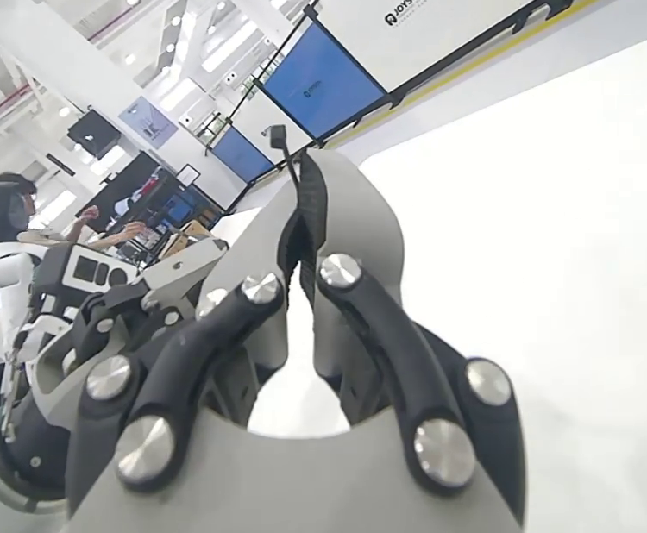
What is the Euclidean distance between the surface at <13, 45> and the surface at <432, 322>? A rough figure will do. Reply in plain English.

The distance of the surface at <13, 45> from the surface at <432, 322> is about 4.0 m.

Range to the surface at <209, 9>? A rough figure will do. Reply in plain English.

The surface at <209, 9> sits 4.7 m from the camera.

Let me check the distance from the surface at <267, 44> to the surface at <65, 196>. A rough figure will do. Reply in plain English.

In the real scene, the surface at <267, 44> and the surface at <65, 196> are separated by 3.6 m, point to point.

